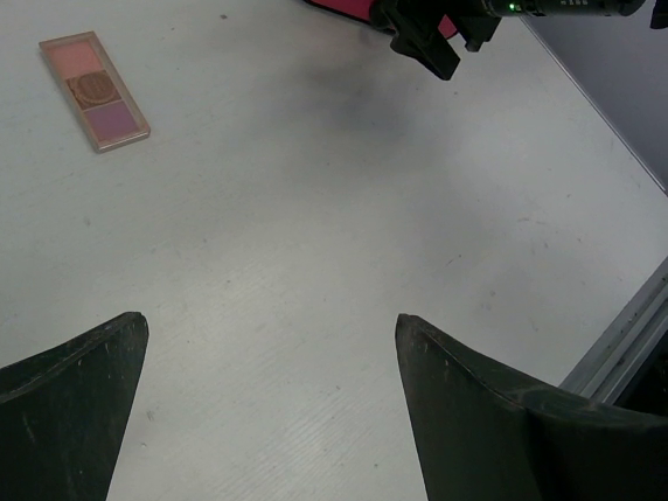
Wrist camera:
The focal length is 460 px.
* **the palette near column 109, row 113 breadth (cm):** 4.7
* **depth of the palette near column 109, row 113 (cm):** 37.3
